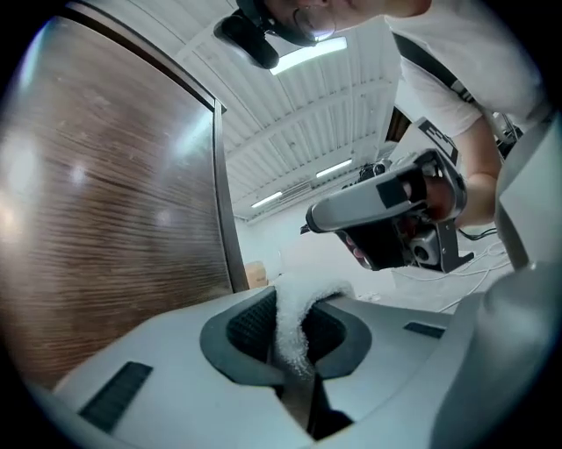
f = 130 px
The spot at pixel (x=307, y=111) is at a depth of 2.10 meters.
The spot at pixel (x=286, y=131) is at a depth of 2.64 meters.
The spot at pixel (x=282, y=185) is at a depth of 4.50 meters.
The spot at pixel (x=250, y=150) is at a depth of 2.81 meters.
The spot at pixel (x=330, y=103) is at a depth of 1.97 meters.
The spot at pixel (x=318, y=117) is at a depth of 2.44 meters.
